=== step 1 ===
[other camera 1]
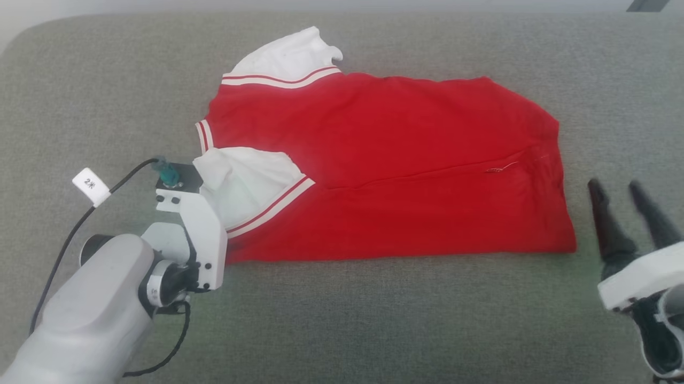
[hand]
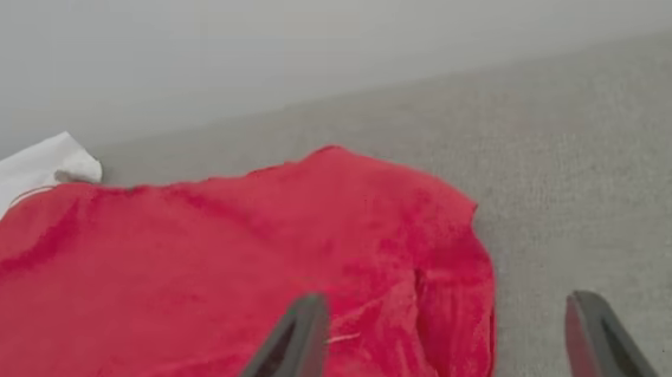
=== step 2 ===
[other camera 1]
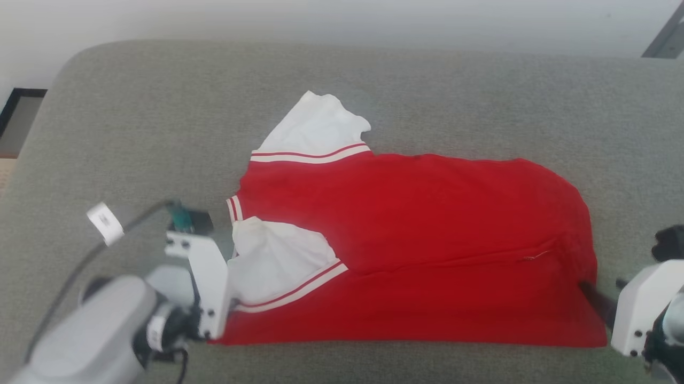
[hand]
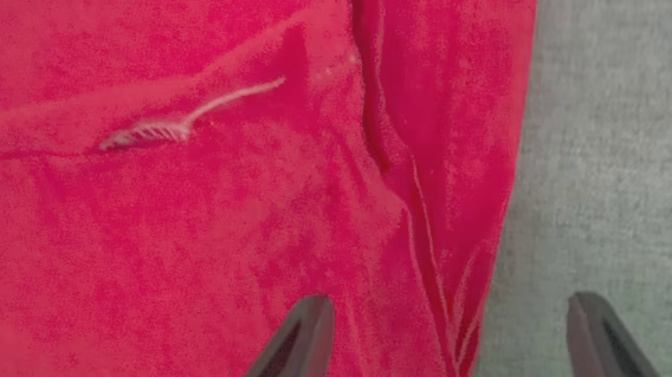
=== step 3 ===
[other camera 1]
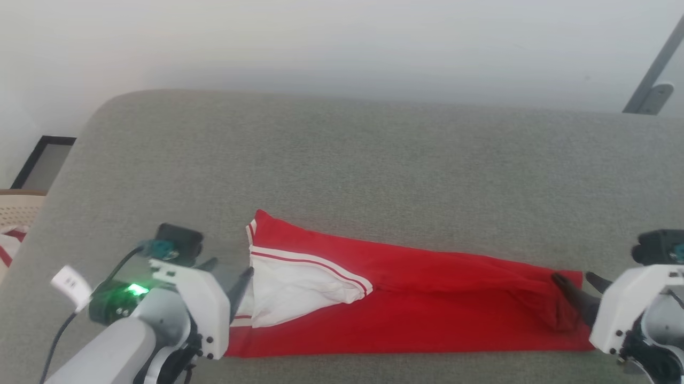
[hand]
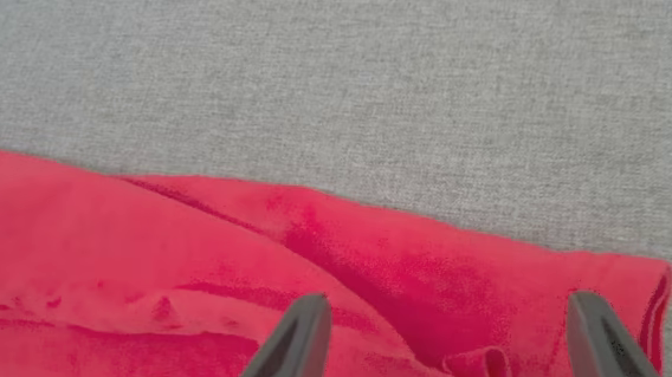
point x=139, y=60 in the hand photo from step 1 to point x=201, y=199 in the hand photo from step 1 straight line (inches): 13.6
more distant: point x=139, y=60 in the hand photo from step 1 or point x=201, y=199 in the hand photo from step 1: point x=139, y=60 in the hand photo from step 1
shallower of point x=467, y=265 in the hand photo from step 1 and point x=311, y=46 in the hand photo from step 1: point x=467, y=265 in the hand photo from step 1
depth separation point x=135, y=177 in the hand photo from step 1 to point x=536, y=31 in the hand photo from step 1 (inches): 4.6
